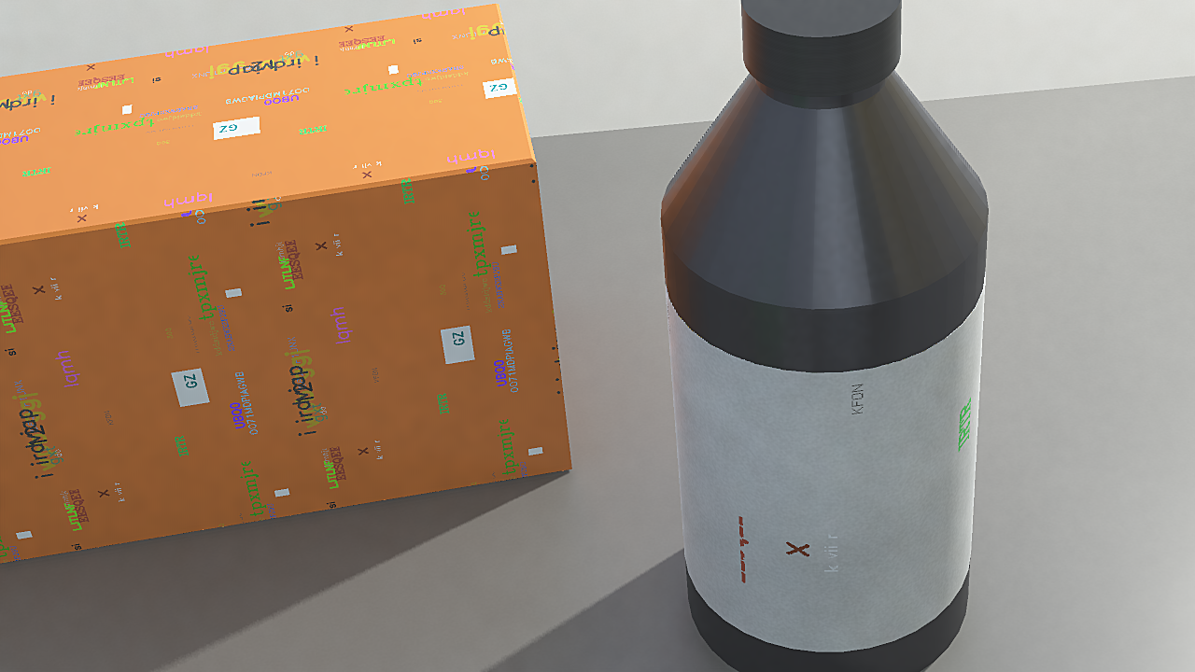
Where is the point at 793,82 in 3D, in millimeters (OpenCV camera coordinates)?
(36, -47, 388)

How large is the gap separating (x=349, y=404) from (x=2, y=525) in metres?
0.091

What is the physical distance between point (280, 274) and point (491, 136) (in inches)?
2.28

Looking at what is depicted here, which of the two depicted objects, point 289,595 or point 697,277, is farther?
point 289,595

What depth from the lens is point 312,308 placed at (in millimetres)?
487

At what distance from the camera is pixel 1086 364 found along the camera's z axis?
0.548 meters

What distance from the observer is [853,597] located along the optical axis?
0.449 meters

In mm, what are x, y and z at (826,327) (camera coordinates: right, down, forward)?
(44, -2, 401)

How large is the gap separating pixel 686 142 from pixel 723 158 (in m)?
0.236

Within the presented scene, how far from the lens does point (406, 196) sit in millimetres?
471

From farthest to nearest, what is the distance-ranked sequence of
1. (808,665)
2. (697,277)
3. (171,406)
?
(171,406) → (808,665) → (697,277)

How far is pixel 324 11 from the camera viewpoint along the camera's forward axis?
0.858 metres

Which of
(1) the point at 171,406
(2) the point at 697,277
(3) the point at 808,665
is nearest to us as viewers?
(2) the point at 697,277

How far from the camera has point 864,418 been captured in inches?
16.38

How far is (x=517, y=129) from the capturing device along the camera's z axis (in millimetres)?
480

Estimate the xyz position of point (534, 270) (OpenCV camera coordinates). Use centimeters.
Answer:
(-1.5, -1.5, 49.0)

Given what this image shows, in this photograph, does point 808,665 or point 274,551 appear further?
point 274,551

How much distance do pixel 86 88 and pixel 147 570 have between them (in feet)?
0.392

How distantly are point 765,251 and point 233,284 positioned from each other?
0.140 meters

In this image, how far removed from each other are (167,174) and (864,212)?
17.0cm

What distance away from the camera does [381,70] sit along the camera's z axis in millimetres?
504

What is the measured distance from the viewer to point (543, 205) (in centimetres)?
62.1

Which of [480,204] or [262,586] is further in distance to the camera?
[262,586]
